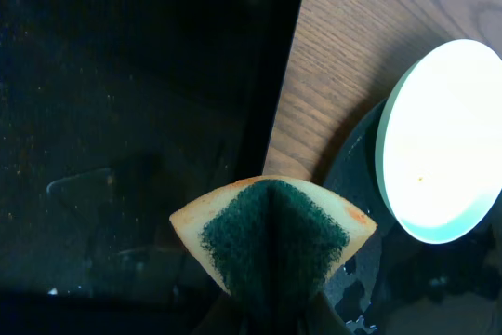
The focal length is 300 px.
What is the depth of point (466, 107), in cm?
30.9
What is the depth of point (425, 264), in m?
0.308
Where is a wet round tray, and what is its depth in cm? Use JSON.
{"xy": [466, 287], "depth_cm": 33.5}
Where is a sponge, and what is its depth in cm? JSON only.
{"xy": [271, 232], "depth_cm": 7.3}
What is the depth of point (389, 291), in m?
0.287
